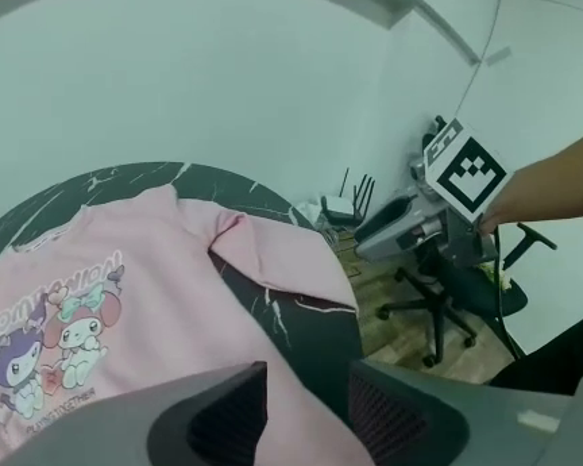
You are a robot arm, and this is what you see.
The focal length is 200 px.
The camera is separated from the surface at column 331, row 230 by 99.0 centimeters.
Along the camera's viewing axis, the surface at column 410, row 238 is 21.3 centimeters out.
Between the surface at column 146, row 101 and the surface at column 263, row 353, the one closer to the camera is the surface at column 263, row 353.
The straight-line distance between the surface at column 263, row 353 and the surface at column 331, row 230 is 88.6 centimeters.
